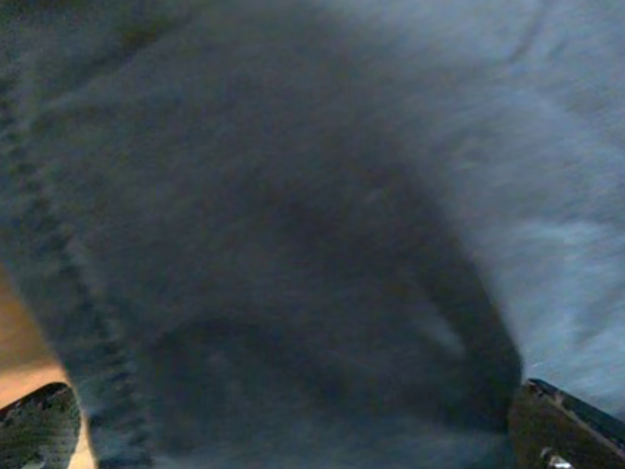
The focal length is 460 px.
To line up with the stitched hem at pixel (51, 271), the gripper must shift left.
To be level with the stitched hem at pixel (51, 271), the gripper must still advance 2 centimeters.
